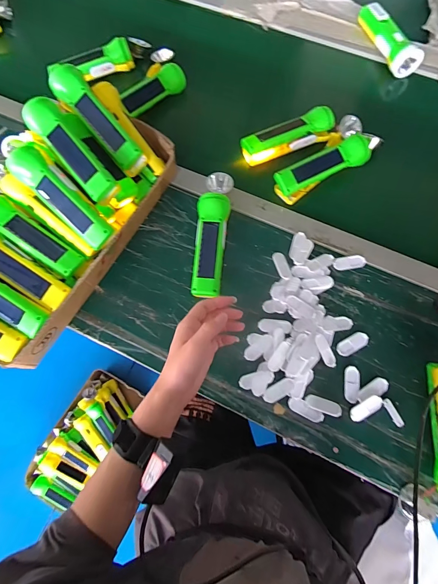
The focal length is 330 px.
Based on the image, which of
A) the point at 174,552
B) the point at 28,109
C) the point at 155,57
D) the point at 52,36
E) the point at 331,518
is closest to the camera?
the point at 174,552

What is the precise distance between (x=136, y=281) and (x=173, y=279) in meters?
0.063

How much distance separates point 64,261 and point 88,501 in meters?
0.310

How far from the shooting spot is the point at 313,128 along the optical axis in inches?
23.17

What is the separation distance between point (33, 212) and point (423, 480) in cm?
66.9

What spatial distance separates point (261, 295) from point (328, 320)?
11.0 cm

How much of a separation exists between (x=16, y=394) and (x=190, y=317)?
1140 mm

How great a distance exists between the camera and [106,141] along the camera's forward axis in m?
0.504

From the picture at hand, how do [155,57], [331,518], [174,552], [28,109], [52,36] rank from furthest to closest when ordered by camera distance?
[52,36] → [155,57] → [331,518] → [28,109] → [174,552]

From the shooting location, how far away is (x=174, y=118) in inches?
29.74

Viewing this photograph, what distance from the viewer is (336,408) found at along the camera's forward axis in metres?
0.471

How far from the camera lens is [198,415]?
61.0cm

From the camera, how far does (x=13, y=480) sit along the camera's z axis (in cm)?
117.6

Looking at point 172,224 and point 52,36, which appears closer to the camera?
point 172,224

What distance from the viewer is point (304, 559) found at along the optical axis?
1.441 ft

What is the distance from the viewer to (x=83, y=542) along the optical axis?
353mm

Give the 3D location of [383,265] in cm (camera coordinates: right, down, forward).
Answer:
(26.5, -4.2, 53.0)

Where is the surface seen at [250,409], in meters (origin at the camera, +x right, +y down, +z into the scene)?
(0.045, 0.171, 0.480)

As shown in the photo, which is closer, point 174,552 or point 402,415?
point 174,552

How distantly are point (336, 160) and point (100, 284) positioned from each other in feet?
1.474

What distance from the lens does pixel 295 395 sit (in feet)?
1.563

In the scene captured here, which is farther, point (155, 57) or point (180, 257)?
point (155, 57)

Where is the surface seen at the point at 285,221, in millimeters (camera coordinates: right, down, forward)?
(112, -119, 559)
